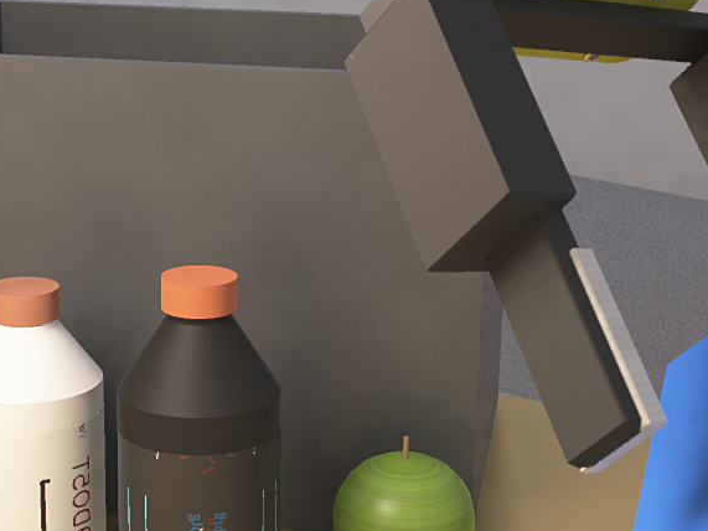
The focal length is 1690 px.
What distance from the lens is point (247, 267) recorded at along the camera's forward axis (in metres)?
0.770

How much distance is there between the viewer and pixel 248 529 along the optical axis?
66.5 centimetres

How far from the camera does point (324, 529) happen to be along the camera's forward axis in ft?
2.622

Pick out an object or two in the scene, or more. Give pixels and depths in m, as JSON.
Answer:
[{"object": "bottle", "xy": [27, 438], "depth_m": 0.699}]

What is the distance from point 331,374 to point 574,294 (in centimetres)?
44.1

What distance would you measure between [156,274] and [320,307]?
78 millimetres

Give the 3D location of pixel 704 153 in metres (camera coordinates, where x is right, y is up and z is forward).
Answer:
(0.091, 0.029, 0.438)

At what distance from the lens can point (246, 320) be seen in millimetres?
777

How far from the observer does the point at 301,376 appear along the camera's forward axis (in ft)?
2.559

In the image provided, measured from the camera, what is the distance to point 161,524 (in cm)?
65.8

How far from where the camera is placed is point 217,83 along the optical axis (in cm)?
74.9

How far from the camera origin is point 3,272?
78.8 cm

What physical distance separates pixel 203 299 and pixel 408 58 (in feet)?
0.980

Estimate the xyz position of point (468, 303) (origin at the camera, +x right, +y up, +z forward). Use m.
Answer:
(0.051, -0.017, 0.759)

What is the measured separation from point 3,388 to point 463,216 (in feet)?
1.279
